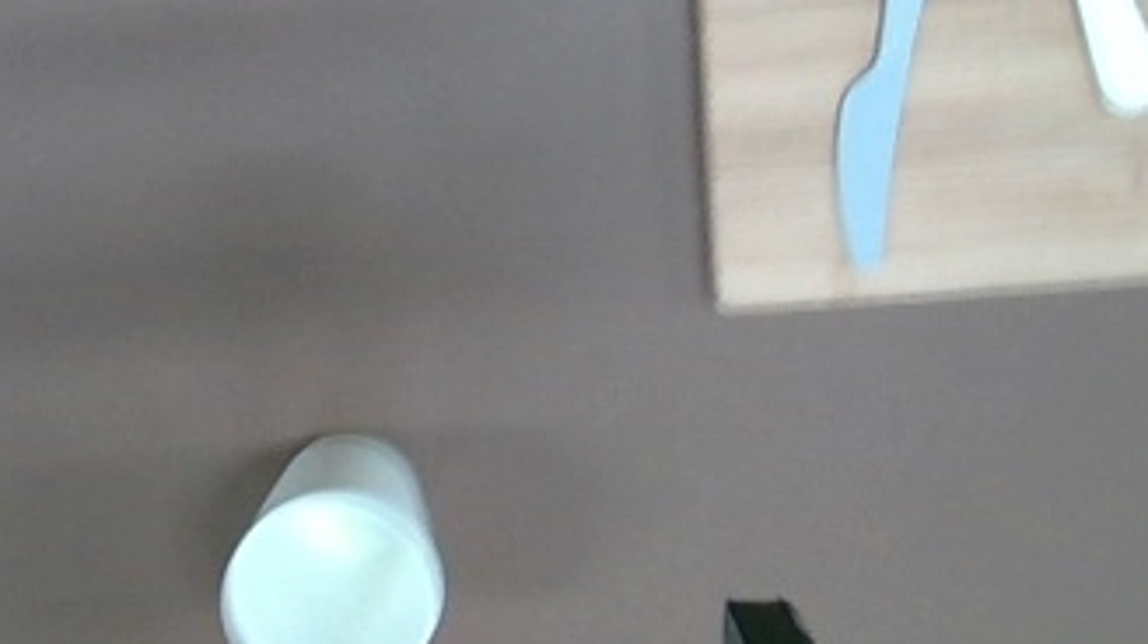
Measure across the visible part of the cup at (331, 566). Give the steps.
True size ~ 7.4 cm
Endpoints: (257, 521), (433, 629)
Size in pixels = sqrt((433 - 257)**2 + (629 - 521)**2) = 206 px
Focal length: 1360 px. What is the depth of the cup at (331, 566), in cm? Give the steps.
Depth = focal length * true size / size in pixels = 1360 * 7.4 / 206 = 48.9 cm
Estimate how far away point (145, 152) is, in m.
0.538
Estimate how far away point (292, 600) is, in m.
0.494
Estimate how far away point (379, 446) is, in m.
0.550
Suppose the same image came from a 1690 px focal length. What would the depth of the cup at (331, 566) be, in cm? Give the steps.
Depth = focal length * true size / size in pixels = 1690 * 7.4 / 206 = 60.7 cm
